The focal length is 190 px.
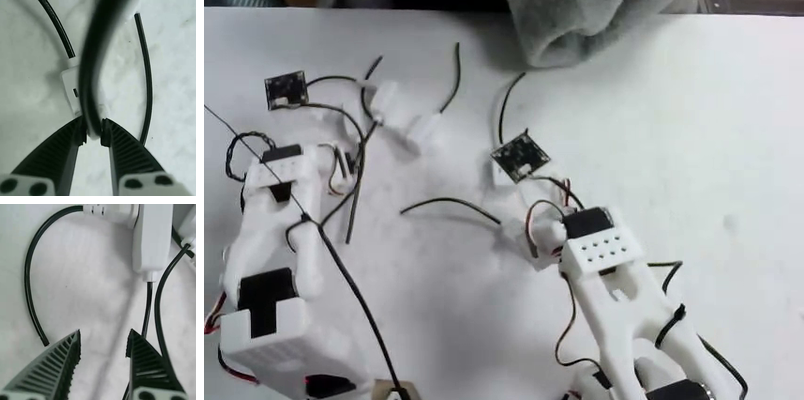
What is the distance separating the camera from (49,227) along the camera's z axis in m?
0.146

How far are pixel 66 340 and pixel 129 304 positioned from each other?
0.064 m

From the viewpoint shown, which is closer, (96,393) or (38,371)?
(38,371)

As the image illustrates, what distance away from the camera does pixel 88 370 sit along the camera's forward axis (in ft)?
0.517

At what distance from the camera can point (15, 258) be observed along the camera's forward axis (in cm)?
15.1

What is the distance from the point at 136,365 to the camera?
0.094m

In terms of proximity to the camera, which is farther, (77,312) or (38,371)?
(77,312)

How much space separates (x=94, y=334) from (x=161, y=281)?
2.64 inches

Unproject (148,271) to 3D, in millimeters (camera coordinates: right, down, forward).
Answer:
(35, -21, 130)

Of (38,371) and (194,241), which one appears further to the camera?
(194,241)

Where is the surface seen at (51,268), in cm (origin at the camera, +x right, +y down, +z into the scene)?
(-3.9, -2.8, 15.1)

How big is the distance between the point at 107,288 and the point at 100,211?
0.059 meters

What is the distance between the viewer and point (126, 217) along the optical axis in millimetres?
138

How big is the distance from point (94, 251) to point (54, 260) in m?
0.033

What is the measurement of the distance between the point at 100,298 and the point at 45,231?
7.1cm

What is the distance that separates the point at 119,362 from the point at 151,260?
8.7 centimetres

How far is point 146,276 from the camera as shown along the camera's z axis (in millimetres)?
133

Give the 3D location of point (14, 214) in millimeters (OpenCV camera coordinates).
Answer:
(-68, -71, 148)

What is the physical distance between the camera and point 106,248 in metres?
0.150

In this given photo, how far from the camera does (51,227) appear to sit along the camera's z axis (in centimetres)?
14.7

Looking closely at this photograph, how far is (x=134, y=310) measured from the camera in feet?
0.506
